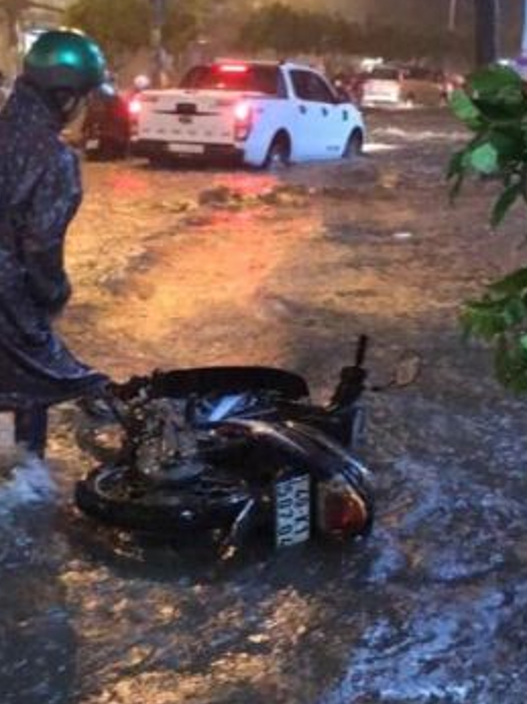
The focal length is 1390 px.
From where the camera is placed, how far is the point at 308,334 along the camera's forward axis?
393 inches

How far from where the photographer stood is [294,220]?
1596 centimetres

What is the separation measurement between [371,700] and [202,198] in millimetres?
13573

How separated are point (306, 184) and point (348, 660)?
1555cm

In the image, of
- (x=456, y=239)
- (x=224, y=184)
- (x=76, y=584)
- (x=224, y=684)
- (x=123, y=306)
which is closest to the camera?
(x=224, y=684)

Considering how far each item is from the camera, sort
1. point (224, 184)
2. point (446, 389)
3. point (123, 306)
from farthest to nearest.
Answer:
point (224, 184), point (123, 306), point (446, 389)

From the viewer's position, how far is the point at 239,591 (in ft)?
16.9

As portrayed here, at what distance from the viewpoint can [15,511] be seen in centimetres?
591

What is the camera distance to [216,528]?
5372mm

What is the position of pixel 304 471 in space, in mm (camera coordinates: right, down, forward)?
(157, 462, 5415)

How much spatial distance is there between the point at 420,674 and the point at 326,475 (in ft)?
3.80

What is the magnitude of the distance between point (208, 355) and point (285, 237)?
18.3 ft

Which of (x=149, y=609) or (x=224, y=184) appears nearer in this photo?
(x=149, y=609)

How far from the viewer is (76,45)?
19.5 feet

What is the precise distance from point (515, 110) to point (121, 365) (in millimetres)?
6655

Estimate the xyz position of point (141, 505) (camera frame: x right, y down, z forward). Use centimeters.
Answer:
(-48, 60, 540)

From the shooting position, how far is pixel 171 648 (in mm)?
4619

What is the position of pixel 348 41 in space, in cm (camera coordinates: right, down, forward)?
(334, -1237, 5785)

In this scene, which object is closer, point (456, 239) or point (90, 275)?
point (90, 275)

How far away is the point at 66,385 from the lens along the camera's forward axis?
20.6ft

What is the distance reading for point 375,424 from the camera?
767 cm

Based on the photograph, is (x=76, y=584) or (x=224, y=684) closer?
(x=224, y=684)

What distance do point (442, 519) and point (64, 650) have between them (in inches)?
82.3
